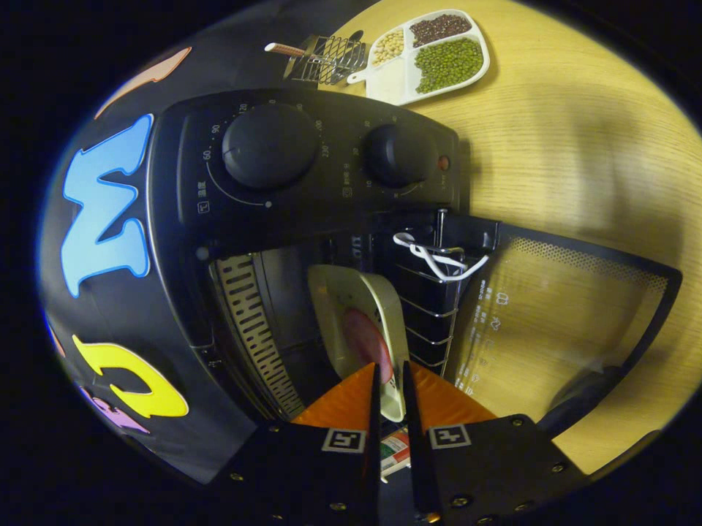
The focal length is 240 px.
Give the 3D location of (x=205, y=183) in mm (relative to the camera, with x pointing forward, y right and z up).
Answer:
(67, -52, 31)

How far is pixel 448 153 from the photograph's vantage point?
12.6 cm

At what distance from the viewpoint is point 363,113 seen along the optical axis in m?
0.091

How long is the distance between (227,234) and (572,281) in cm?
18.9

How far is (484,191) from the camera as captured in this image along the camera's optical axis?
14.2cm

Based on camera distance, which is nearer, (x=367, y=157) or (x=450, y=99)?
(x=367, y=157)

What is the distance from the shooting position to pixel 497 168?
127 mm

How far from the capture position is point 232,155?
62mm

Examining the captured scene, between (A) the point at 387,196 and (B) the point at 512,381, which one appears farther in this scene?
(B) the point at 512,381

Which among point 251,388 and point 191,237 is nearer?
point 191,237

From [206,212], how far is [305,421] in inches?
3.88

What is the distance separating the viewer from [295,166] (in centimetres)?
7.5

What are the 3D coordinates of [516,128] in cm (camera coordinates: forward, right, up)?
(10.2, 10.6, 10.6)

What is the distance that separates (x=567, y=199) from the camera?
9.0cm

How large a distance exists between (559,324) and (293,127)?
19.7cm

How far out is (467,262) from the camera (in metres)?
0.115

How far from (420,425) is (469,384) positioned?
6.85 inches

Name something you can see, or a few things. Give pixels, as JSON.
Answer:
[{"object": "small wire rack", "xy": [325, 58]}, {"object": "pale plate", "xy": [357, 301]}, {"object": "white cord", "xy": [438, 260]}, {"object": "black electric oven", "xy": [311, 169]}]
